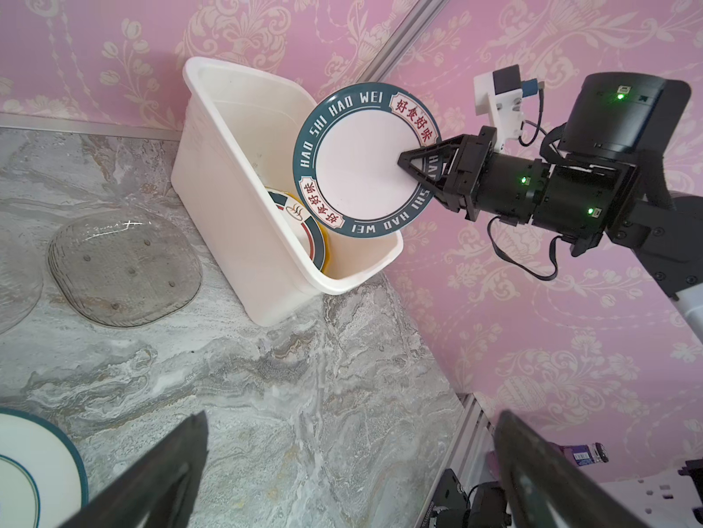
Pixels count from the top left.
**Question:** What's the camera depth reading for the surface at (435, 126)? Measure in millimetres. Just the number.
**Answer:** 345

**Question:** In three-dimensional space, how far apart are the surface at (516, 335) and the surface at (129, 21)? Measure in millimetres. Just the number.
**Answer:** 828

**Question:** distance camera the surface at (492, 303)
Measure in millimetres. Just the number.
**Answer:** 671

**Question:** What's nearer the camera in this picture, the surface at (516, 335) or the surface at (75, 217)?
**Answer:** surface at (75, 217)

**Question:** dist the surface at (612, 474) to the surface at (492, 303)? Measure in millimetres. Just the number.
**Answer:** 388

